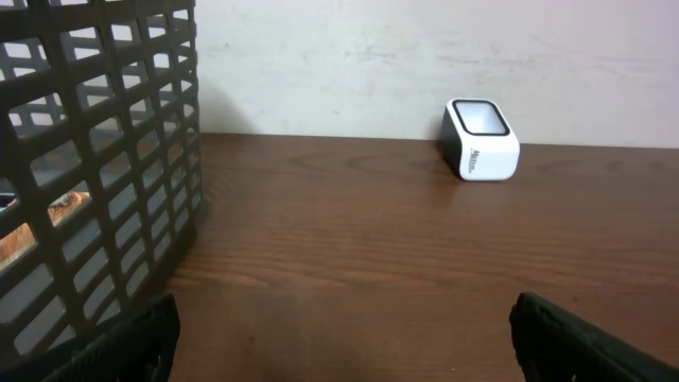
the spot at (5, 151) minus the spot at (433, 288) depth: -7.7 in
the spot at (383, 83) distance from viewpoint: 22.7 in
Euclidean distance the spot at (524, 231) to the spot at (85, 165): 16.6 in
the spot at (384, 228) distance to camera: 15.7 in
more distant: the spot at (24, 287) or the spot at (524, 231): the spot at (524, 231)
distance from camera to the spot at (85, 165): 6.8 in
